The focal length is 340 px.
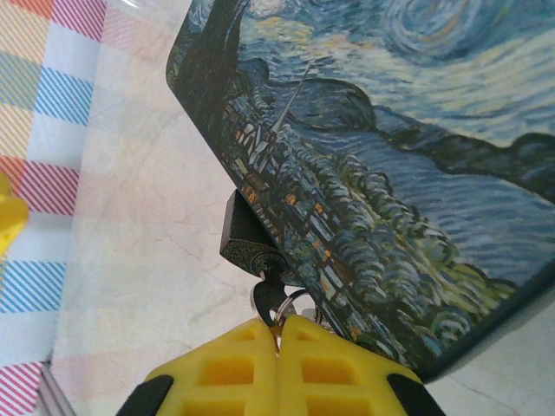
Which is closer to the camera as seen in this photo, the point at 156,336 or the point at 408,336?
the point at 408,336

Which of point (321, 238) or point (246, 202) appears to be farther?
point (246, 202)

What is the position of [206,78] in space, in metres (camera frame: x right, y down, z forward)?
(-0.027, -0.052, 0.136)

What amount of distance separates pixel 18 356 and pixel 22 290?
0.366 feet

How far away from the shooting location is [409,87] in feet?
0.24

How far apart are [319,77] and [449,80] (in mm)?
35

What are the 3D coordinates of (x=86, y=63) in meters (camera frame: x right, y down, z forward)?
(-0.363, -0.282, 0.654)

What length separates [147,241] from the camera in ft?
1.13

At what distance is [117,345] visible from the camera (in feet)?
1.19

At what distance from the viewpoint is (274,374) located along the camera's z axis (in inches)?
2.50

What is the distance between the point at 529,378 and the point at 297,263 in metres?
0.09

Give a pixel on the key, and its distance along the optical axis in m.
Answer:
(270, 287), 0.107 m

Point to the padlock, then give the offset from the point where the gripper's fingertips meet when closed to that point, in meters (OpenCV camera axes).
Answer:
[244, 240], offset (-0.011, -0.025, 0.018)

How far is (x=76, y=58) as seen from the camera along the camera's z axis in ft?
2.11

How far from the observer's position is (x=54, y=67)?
0.62 m

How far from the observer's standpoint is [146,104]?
39.9 cm

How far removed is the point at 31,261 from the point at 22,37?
0.39 m

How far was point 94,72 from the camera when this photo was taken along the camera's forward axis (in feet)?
2.18

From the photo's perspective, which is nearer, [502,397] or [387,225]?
[387,225]
